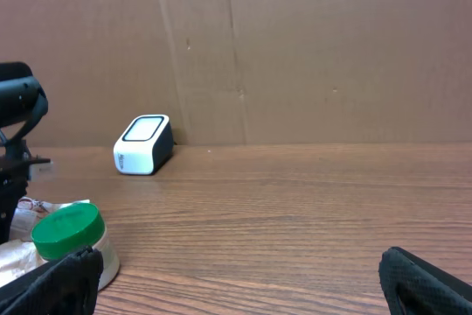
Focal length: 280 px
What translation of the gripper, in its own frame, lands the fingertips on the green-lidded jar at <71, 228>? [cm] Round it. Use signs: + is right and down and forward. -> -18, 12, 16
